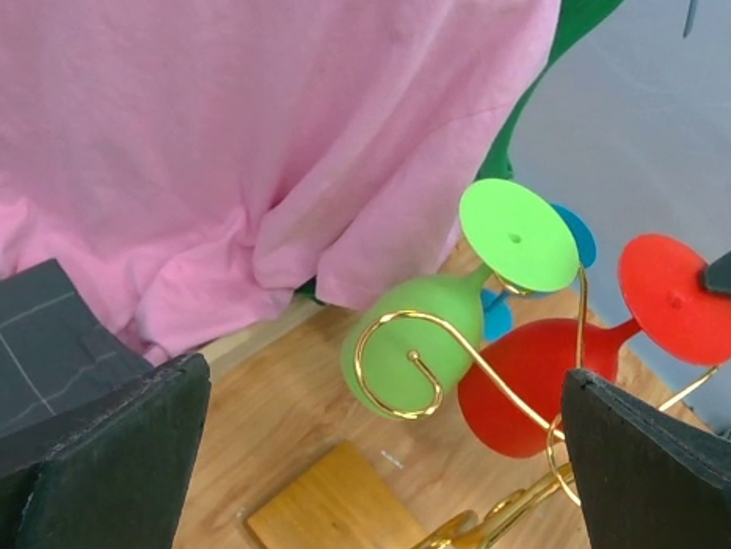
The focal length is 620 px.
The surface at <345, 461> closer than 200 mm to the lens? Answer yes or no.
No

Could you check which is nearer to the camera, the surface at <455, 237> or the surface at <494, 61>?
surface at <494, 61>

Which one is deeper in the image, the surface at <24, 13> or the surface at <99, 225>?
surface at <99, 225>

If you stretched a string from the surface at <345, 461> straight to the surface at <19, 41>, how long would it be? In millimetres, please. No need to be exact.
417

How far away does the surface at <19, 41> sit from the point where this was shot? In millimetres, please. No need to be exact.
410

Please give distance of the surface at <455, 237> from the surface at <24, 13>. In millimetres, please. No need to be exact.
316

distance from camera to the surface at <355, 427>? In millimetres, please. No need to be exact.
609

